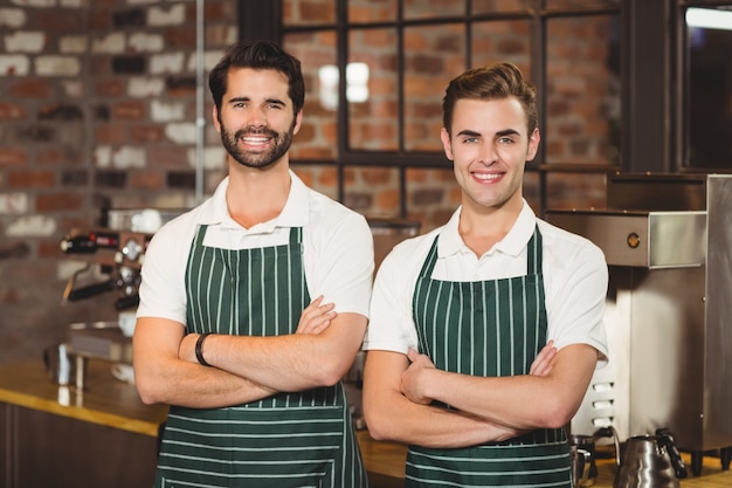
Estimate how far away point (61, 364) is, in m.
4.05
